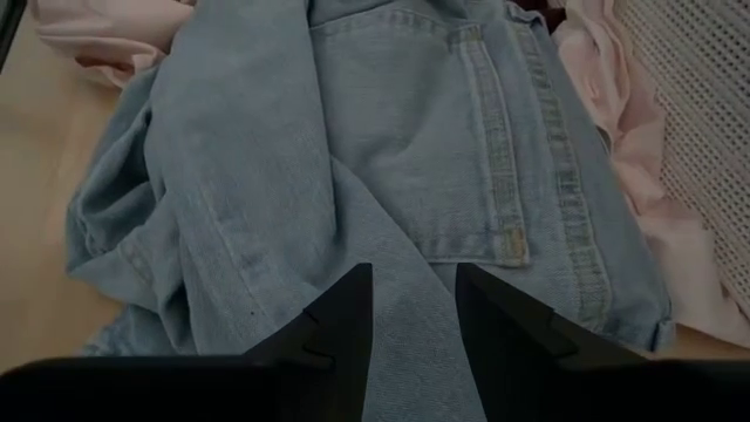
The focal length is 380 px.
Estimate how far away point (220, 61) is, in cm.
20.2
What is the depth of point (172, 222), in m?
0.191
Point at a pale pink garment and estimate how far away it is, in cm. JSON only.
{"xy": [615, 88], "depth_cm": 20.3}
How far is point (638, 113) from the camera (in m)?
0.203
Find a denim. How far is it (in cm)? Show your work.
Position in the image: (347, 133)
Endpoints: (69, 210), (627, 210)
Size in the image = 627 − 69 = 558 px
True size ≈ 28.5 cm
Depth = focal length × true size ÷ size in the image = 380 × 28.5 ÷ 558 = 19.4 cm
